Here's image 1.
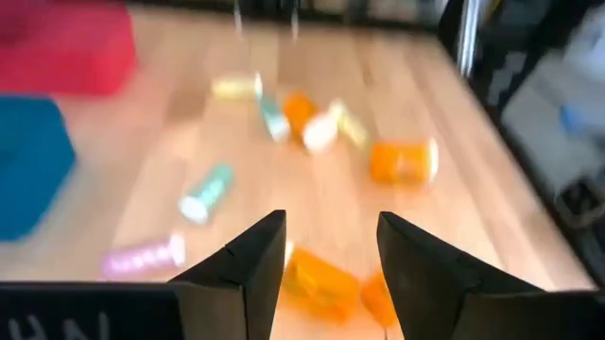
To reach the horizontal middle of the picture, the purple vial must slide right.
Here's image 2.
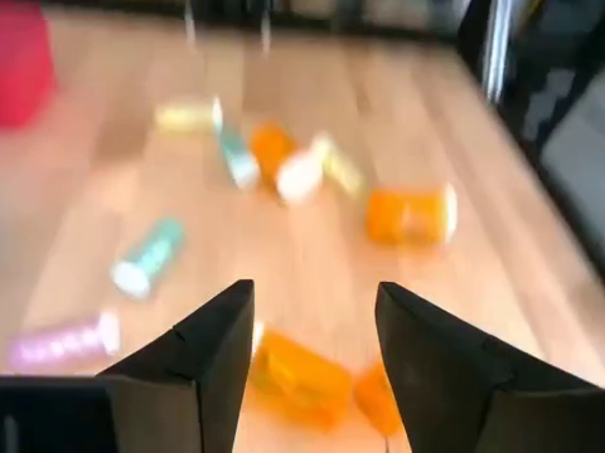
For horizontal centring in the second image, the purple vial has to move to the right.
